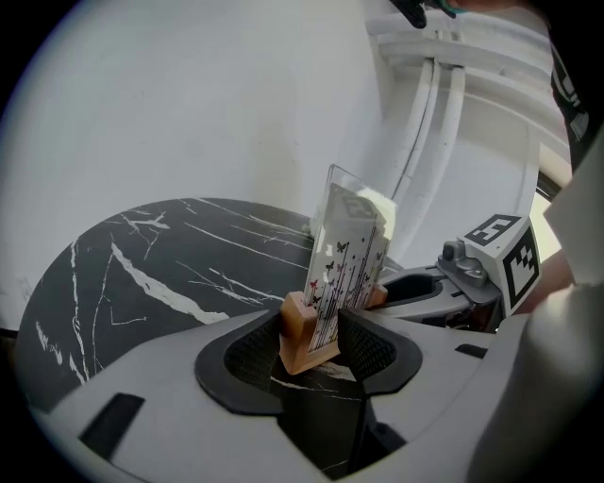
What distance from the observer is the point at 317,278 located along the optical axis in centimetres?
9.6

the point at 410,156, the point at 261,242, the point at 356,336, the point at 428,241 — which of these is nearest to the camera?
the point at 356,336

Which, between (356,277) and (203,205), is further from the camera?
(203,205)

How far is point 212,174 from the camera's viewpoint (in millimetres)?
394

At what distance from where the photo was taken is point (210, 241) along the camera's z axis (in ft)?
0.706

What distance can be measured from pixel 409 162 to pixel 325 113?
479 millimetres

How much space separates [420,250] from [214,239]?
883 millimetres

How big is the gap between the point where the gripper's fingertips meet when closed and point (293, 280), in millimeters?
97

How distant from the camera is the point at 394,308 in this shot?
0.107 meters

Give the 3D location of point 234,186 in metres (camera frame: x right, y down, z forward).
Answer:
(-0.248, -0.196, 0.463)

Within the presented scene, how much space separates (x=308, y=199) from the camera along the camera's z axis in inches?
28.55

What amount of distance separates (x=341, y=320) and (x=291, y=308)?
0.040 metres

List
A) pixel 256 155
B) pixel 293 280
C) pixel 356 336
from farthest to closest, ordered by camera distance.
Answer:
1. pixel 256 155
2. pixel 293 280
3. pixel 356 336

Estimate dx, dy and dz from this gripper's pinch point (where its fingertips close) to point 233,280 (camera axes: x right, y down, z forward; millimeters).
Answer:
(-94, -4, 52)

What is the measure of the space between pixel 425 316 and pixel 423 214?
2.329 ft

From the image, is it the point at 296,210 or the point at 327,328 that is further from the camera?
the point at 296,210

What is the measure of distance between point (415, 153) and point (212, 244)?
0.911 m

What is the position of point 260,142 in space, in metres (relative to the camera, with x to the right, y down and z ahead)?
(-0.157, -0.353, 0.441)

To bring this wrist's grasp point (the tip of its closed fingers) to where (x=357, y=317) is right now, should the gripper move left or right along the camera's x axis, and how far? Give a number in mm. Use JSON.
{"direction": "right", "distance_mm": 30}

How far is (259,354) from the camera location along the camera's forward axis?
0.076m

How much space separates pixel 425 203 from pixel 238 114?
2.760 ft

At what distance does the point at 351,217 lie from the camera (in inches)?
4.07

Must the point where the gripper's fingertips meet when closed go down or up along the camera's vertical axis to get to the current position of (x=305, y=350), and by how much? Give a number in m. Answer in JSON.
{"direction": "down", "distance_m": 0.033}

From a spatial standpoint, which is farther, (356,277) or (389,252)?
(389,252)

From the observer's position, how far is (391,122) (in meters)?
0.746

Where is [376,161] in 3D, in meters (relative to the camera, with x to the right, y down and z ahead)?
(0.503, -0.553, 0.859)

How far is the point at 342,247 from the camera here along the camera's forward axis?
0.334ft
